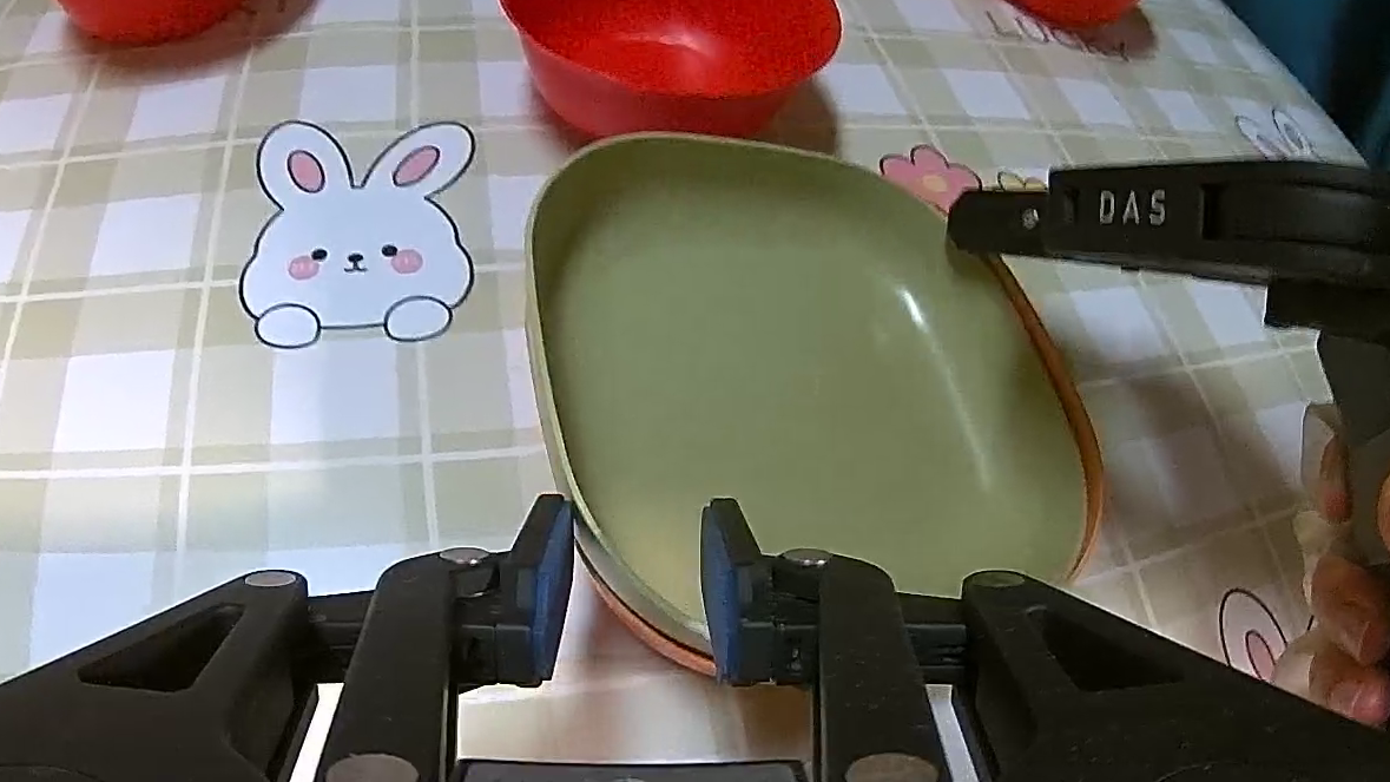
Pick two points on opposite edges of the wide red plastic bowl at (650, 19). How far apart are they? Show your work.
Physical span ≈ 11.0 cm
Edges: (513, 22), (840, 22)
Span in pixels = 840 - 513 = 327 px
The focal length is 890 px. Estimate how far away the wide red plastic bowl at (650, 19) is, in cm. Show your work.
Distance = focal length · physical span / span in pixels = 890 · 11.0 / 327 = 29.9 cm
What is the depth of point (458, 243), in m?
0.264
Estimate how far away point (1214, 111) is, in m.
0.380
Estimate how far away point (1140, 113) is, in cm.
36.5
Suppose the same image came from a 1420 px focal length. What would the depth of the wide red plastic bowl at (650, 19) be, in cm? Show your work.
Distance = focal length · physical span / span in pixels = 1420 · 11.0 / 327 = 47.8 cm
